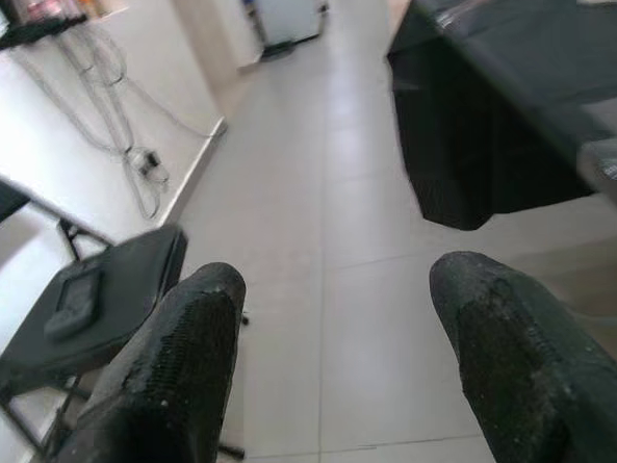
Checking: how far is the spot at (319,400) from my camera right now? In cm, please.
Around 86.3 cm.
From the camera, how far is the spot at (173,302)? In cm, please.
That's 7.9 cm.
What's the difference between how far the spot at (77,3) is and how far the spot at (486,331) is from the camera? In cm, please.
Just about 125.0 cm.
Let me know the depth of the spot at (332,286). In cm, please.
The camera is 107.5 cm from the spot at (332,286).
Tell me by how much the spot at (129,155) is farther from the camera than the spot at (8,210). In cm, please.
My estimate is 55.8 cm.
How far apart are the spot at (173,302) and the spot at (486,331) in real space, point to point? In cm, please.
About 5.7 cm, straight-line.
